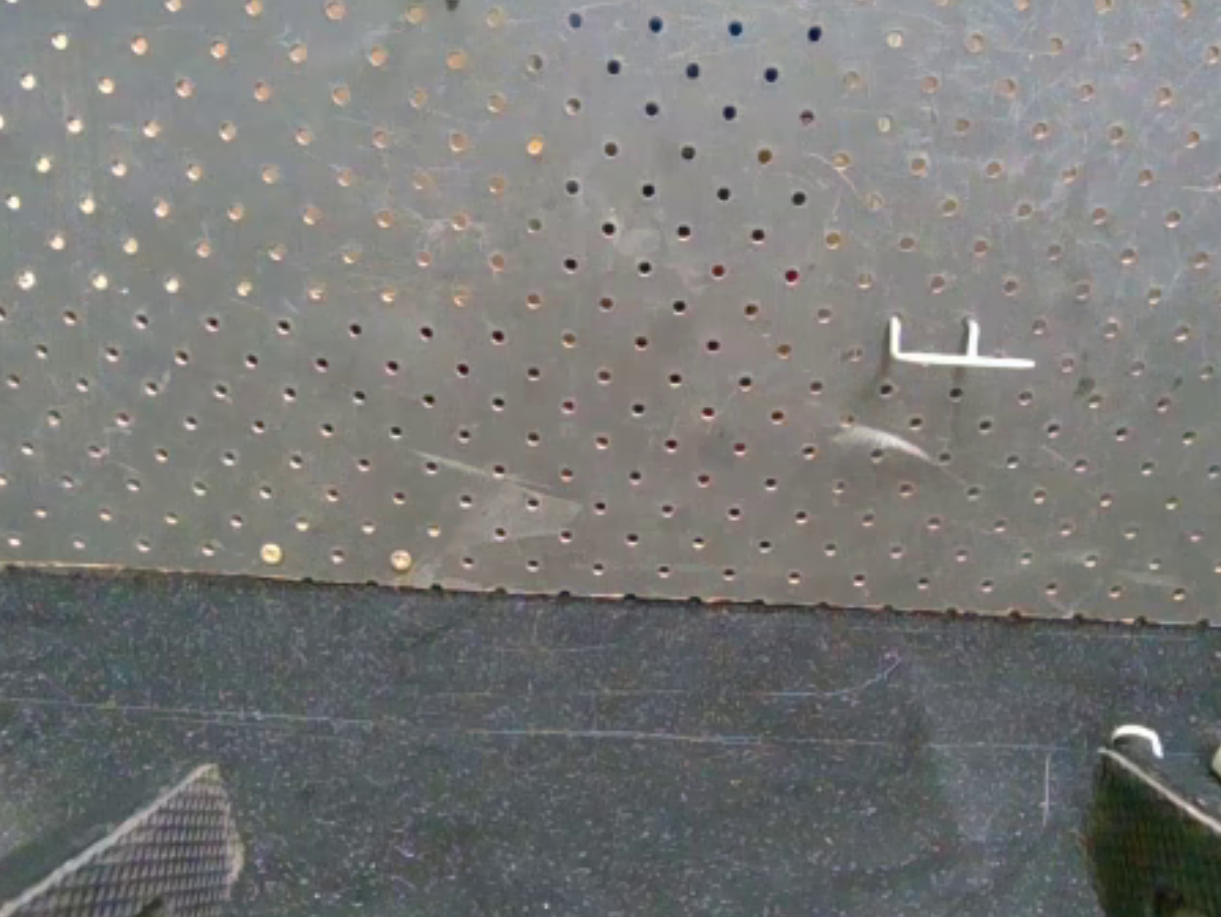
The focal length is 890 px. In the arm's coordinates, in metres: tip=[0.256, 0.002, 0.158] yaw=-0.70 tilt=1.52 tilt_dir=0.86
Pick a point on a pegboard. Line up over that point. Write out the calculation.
Pegboard: at (357, 286)
Where the gripper would land: below the picture
Offset right in the picture ≈ -0.114 m
Offset up in the picture ≈ 0.238 m
Picture right, in the arm's axes = (cos(yaw), sin(yaw)) = (cos(-0.70), sin(-0.70)) = (0.765, -0.644)
Picture up, in the arm's axes = (-sin(yaw), cos(yaw)) = (0.644, 0.765)
Move = offset right × picture right + offset up × picture up = -0.114 × (0.765, -0.644) + 0.238 × (0.644, 0.765) = (0.066, 0.255) m
Goal = tip + move = (0.256, 0.002) + (0.066, 0.255) = (0.322, 0.257) m
Length of the move = √(0.066² + 0.255²) = 0.263 m
Lined up before the move (within 0.02 m)? 0.263 ≥ 0.02, so no
